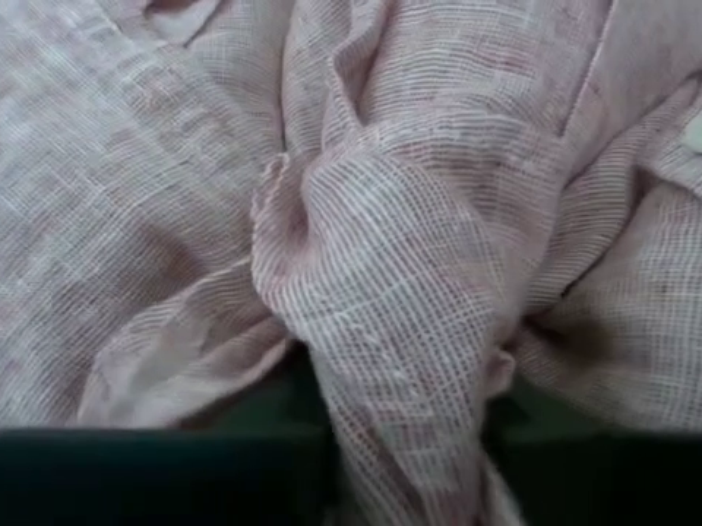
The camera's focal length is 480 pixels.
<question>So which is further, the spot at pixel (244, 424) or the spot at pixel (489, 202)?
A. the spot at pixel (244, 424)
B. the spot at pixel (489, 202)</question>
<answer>B</answer>
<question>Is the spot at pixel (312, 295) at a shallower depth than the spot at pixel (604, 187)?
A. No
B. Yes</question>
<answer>B</answer>
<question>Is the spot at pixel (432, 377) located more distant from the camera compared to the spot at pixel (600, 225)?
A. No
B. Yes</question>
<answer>A</answer>
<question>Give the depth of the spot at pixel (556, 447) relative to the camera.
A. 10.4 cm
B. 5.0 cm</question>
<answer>B</answer>
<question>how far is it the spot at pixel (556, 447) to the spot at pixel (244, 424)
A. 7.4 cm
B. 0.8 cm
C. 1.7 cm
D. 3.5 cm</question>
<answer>D</answer>
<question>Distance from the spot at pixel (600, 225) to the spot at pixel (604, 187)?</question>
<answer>0.8 cm</answer>
